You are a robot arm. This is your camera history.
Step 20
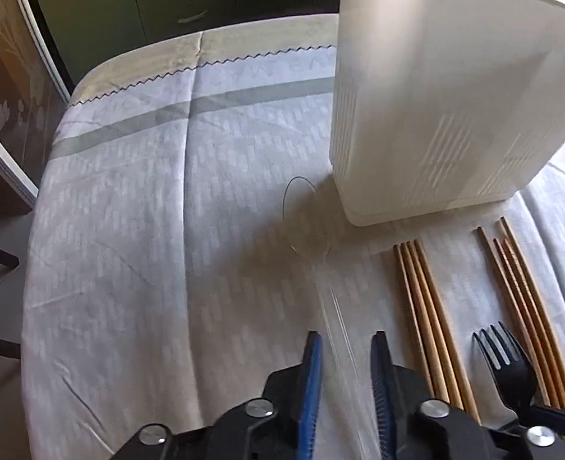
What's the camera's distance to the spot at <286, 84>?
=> 11.0 inches.
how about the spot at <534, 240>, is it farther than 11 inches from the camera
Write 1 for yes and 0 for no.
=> 0
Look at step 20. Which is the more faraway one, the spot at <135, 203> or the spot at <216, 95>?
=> The spot at <216, 95>.
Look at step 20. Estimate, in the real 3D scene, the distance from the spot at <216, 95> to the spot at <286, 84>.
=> 2.4 inches.
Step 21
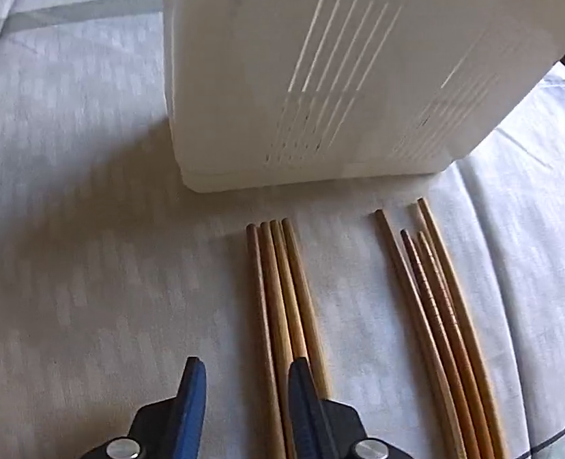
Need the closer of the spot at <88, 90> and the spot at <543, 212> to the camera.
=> The spot at <88, 90>.
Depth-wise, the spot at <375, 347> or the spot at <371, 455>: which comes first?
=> The spot at <371, 455>.
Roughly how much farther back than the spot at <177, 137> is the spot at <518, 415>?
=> 0.8 inches.
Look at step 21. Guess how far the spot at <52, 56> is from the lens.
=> 7.3 inches.
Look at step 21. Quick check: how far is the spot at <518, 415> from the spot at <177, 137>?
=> 7.2 inches.
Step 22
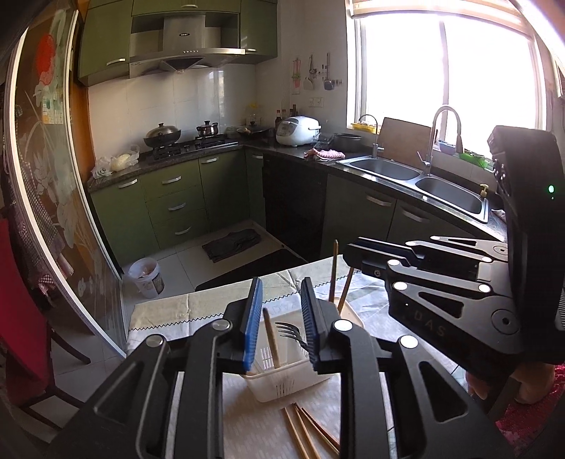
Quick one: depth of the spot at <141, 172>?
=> 49.4 inches.
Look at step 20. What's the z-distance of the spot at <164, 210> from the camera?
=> 8.8 inches.
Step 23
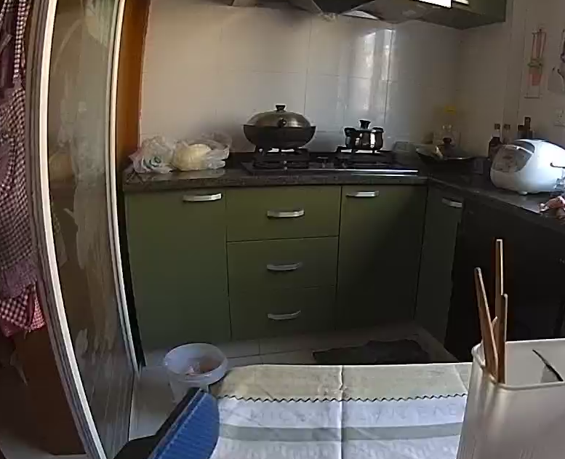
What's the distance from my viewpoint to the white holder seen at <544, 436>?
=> 10.2 inches.
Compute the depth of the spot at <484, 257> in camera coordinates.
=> 58.5 inches.
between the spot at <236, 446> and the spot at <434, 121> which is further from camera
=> The spot at <434, 121>.
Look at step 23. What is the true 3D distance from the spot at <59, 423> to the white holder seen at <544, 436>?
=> 57.2 inches.
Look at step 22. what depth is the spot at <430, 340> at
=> 2.8 inches.
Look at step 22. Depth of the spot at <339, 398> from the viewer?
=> 10.2 inches.
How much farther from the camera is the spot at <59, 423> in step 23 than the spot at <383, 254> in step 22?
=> 43.8 inches.
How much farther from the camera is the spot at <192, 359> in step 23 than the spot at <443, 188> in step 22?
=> 28.9 inches.
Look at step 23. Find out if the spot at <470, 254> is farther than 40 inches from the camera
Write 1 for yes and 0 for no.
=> 1
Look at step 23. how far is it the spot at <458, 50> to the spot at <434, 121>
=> 18.3 inches.
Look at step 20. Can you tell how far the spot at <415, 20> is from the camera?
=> 3.3 inches.
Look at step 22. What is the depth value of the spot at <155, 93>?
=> 55.8 inches.
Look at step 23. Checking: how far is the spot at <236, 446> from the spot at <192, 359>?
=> 50.1 inches.
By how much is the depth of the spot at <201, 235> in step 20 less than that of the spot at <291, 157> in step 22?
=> 40.3 inches.
